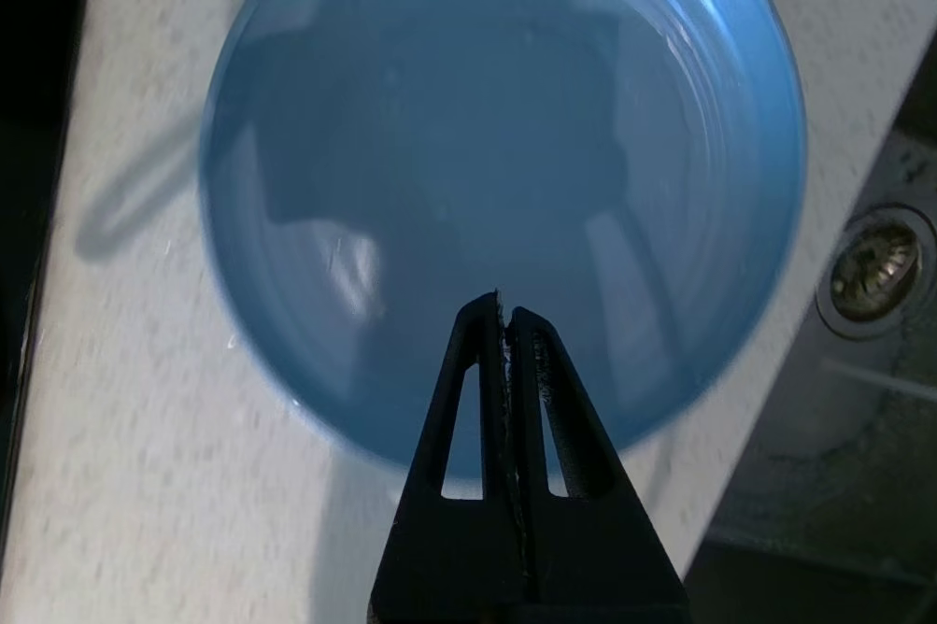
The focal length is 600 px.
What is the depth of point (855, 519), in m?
0.580
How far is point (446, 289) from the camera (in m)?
0.225
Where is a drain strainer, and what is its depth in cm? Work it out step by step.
Location: (876, 283)
Endpoints: (852, 337), (910, 208)
Size in the image = sqrt((910 - 852)^2 + (337 - 208)^2) = 141 px
Physical size ≈ 11.7 cm
Depth = focal length * physical size / size in the image = 600 * 11.7 / 141 = 49.8 cm
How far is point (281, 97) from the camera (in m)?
0.193
